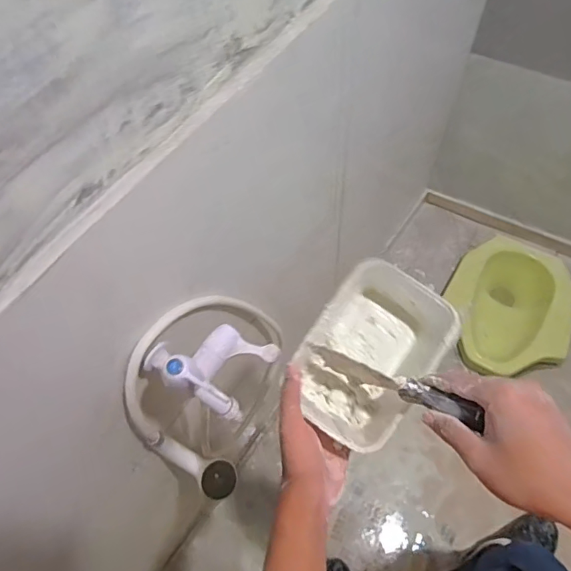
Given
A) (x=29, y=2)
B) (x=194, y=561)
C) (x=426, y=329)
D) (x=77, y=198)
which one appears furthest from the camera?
(x=194, y=561)

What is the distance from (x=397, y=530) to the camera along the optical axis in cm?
125.9

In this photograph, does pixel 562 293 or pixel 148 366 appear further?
pixel 562 293

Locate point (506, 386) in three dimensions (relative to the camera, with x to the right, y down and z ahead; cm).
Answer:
(17.1, 7.8, 37.3)

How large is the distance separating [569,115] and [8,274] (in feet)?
4.76

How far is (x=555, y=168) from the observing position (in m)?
1.44

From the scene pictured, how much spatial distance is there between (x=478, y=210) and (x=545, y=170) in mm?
233

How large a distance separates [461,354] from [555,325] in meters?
0.34

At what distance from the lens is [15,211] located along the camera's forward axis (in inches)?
14.34

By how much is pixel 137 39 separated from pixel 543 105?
1.31 m

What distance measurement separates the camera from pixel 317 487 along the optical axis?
0.45m

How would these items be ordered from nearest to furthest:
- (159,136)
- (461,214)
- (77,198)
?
1. (77,198)
2. (159,136)
3. (461,214)

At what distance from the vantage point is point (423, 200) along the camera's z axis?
1636 mm

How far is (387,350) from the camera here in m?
0.55

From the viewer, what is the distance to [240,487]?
4.292 ft

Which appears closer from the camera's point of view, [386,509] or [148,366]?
[148,366]

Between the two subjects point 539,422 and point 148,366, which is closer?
point 539,422

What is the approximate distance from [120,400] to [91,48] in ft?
1.39

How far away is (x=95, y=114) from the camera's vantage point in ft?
1.26

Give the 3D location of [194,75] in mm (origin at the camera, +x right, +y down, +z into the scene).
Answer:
(-86, -199, 455)

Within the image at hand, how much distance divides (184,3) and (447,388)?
1.299 ft

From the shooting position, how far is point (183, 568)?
1223 millimetres

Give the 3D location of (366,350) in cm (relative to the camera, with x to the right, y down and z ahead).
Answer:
(9.2, 7.4, 54.9)
